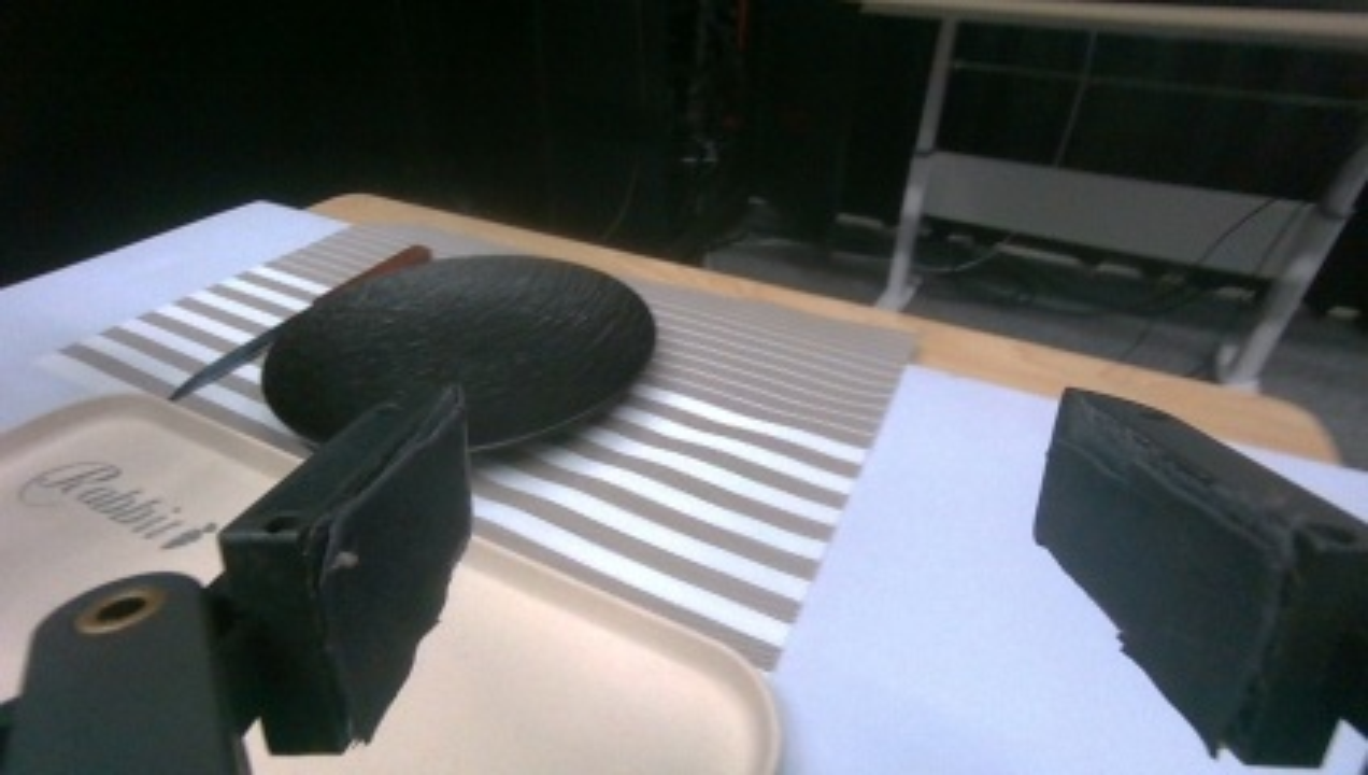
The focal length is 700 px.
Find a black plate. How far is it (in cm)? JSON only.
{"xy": [521, 327], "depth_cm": 42.6}
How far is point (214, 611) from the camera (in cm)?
6.1
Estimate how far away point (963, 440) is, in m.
0.357
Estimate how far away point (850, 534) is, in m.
0.303
